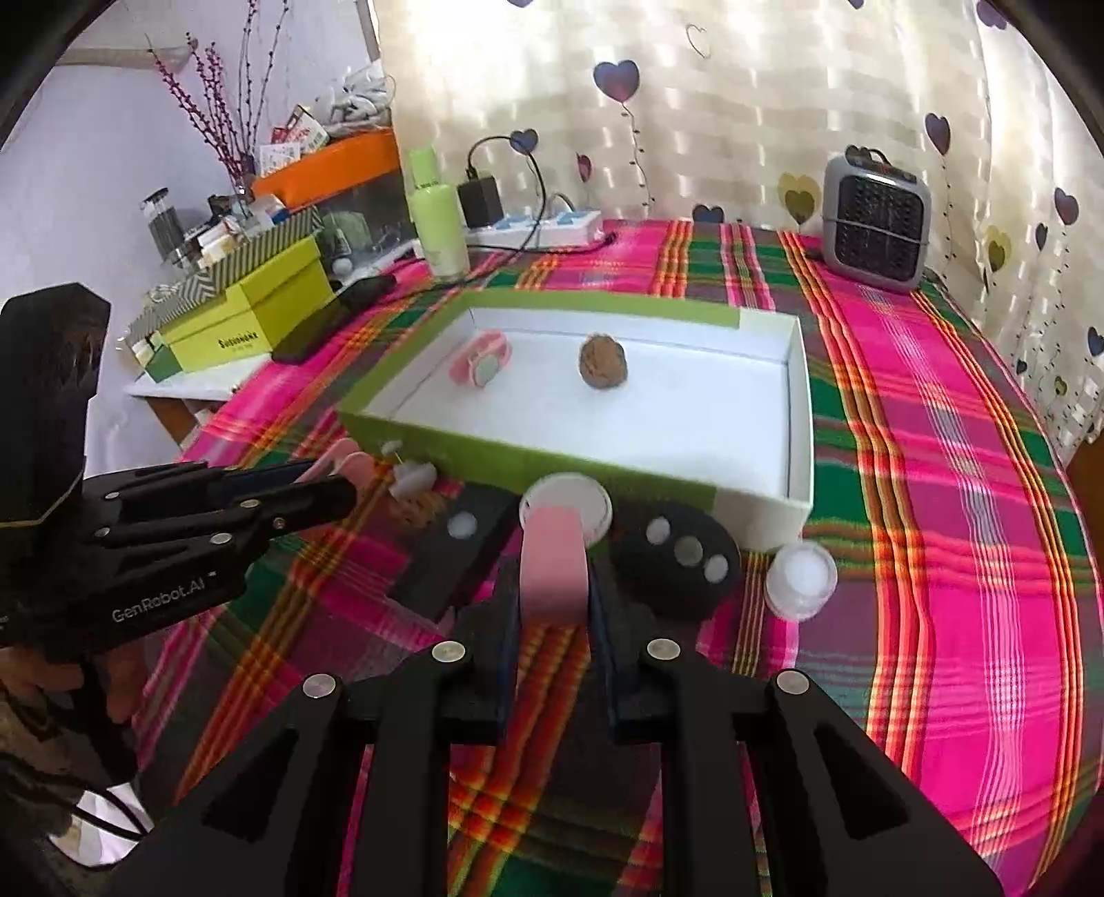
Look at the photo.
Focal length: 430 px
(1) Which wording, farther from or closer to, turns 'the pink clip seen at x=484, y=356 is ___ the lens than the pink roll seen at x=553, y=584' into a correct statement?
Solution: Farther from
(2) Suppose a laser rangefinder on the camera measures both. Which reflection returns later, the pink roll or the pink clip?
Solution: The pink clip
